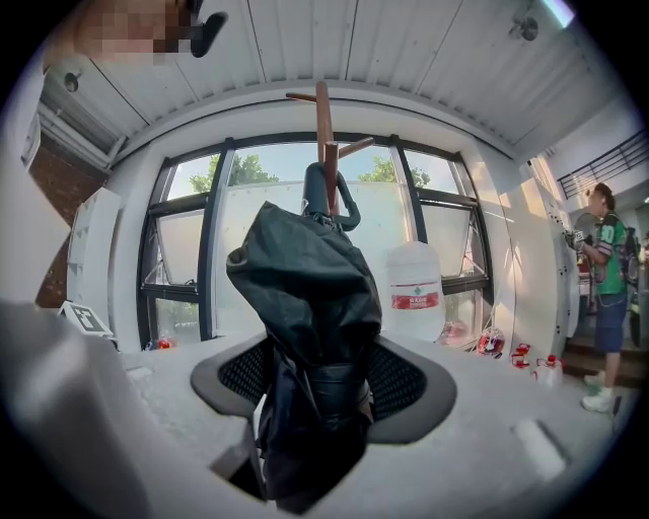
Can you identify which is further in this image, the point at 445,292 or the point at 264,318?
the point at 445,292

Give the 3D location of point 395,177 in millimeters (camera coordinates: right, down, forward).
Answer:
(704, -750, 1275)

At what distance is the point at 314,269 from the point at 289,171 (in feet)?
4.689

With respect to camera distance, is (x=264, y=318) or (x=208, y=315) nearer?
(x=264, y=318)

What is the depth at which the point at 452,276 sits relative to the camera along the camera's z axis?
1244 mm

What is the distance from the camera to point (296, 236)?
9.8cm

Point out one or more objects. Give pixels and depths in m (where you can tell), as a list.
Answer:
- coat rack (322, 110)
- umbrella (303, 303): 0.090 m

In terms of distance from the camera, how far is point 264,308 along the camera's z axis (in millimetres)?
89

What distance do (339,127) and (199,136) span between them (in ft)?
4.643

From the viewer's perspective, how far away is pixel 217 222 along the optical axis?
3.664ft

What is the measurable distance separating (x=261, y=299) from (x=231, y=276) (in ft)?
0.089

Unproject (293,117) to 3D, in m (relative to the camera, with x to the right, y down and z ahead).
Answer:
(-0.253, -1.250, 1.072)

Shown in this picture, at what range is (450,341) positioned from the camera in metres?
1.242

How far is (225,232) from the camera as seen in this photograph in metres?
1.139

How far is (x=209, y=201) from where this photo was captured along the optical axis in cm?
106.8

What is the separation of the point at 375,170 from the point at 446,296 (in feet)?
4.699

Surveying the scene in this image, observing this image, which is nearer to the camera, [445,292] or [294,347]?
[294,347]

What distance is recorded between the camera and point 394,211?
3.958 feet
